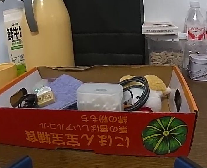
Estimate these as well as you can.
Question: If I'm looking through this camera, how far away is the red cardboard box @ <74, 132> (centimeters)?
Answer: 29 centimeters

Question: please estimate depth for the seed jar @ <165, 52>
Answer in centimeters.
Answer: 59 centimeters

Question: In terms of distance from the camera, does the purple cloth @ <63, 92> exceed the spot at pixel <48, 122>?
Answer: Yes

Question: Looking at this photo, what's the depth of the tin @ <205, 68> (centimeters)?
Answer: 56 centimeters

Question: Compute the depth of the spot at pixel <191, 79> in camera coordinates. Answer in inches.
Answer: 23 inches

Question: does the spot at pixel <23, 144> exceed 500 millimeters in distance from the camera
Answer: No

